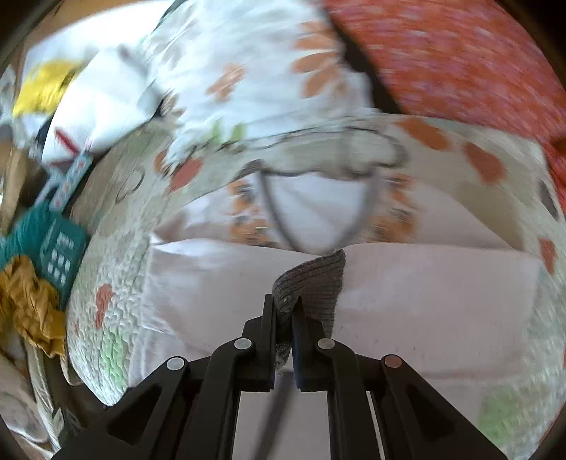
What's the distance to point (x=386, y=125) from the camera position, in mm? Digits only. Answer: 292
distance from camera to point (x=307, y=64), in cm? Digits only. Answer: 23.9
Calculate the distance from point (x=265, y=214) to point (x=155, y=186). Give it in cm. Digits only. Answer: 28.7
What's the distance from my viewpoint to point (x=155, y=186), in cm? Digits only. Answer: 40.3
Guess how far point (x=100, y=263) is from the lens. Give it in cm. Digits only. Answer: 35.3
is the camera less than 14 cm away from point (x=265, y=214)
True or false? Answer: false
